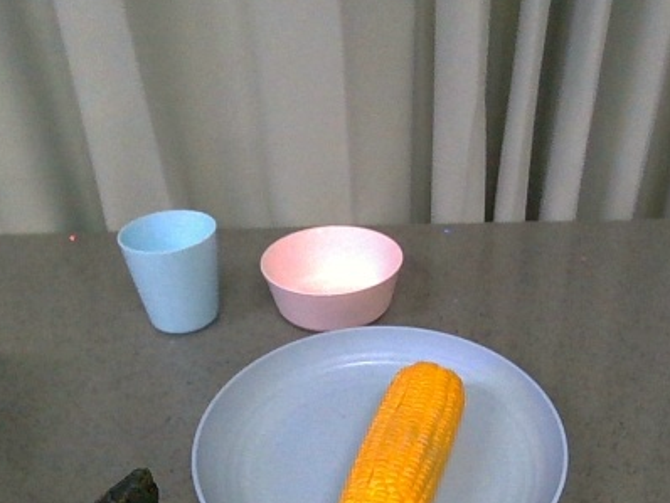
Operator: Which do you think is wider in real life, the cup or the plate at (278, 428)?
Robot: The plate
Operator: Would a person carrying the corn over to the cup have to move it toward the right or the left side of the photo?
Robot: Left
Operator: Compared to the cup, is the plate at (278, 428) more to the left or to the right in this photo?
Robot: Right
Operator: Judging by the image, which way, down or up, should the cup go to reach the plate at (278, 428)?
Robot: Down
Operator: To place the bowl at (330, 276) at the cup, which direction across the image would it travel, left or right?
Robot: Left
Operator: If the robot picked up the bowl at (330, 276), which way would it have to carry it in the image to reach the corn, down or up?
Robot: Down
Operator: The corn is where the bowl at (330, 276) needs to go. Does it have to move closer to the camera or farther from the camera?
Robot: Closer
